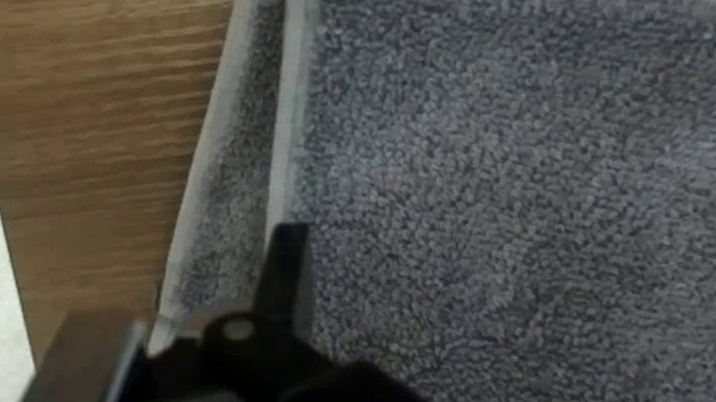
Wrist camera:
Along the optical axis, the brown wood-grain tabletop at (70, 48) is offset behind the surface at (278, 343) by 117 mm.
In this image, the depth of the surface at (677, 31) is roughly 216 mm.
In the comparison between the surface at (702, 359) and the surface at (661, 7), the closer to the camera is the surface at (661, 7).
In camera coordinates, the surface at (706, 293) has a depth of 242 mm.
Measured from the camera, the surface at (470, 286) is 244 mm away.
